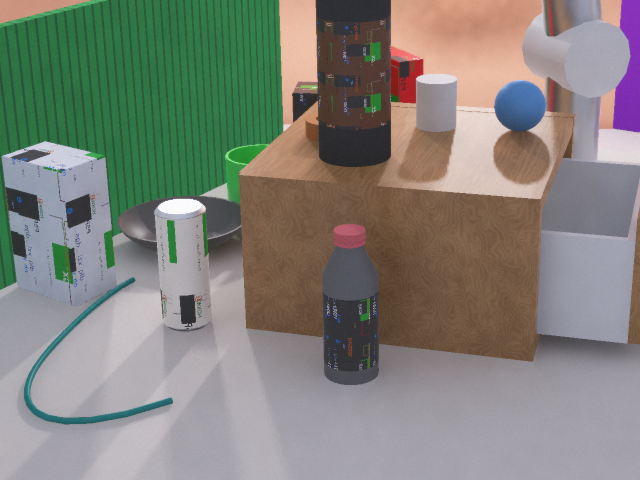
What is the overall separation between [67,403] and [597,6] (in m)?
0.83

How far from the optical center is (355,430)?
1.14m

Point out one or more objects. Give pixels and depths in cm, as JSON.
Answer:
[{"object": "cylinder", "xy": [436, 102], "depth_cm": 138.6}]

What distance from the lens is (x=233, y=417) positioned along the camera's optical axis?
1164 millimetres

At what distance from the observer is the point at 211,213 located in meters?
1.62

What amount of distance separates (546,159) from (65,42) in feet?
2.48

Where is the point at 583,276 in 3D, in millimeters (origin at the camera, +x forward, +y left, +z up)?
(1236, -260, -36)

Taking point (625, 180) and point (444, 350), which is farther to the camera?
point (625, 180)

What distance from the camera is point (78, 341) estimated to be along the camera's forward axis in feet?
4.33

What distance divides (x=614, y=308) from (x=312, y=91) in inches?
21.35

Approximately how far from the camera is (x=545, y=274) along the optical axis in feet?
4.09

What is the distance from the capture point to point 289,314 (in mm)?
1317

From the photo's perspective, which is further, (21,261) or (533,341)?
(21,261)

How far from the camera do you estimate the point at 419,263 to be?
125.1 centimetres

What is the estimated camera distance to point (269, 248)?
1.29 metres

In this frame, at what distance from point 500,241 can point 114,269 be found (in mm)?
468

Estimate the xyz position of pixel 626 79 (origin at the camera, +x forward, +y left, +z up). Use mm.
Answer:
(4504, -1102, 577)

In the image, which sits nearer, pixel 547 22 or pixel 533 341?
pixel 533 341
